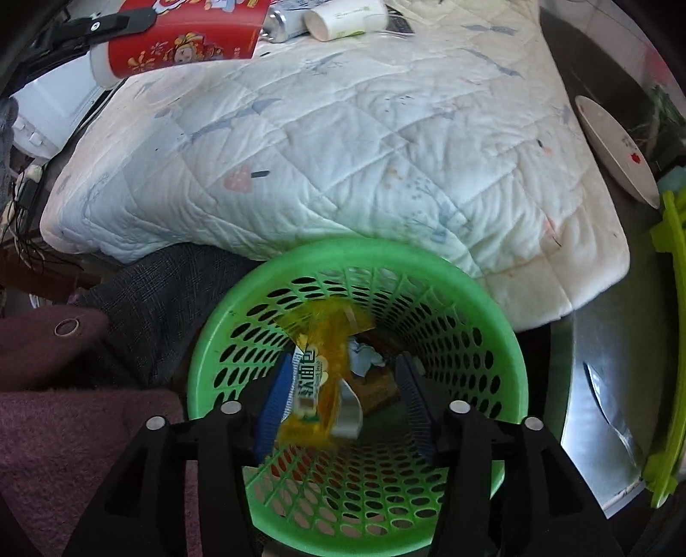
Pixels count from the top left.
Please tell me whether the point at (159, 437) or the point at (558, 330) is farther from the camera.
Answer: The point at (558, 330)
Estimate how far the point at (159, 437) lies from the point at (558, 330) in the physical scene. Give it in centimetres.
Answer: 24.7 cm
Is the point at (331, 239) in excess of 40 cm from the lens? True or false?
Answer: False
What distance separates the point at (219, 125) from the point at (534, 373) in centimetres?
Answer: 35.6 cm
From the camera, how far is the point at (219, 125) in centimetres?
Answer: 18.5 cm
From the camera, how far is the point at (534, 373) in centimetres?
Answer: 17.8 cm
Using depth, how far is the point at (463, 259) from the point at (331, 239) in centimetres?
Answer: 10.4 cm
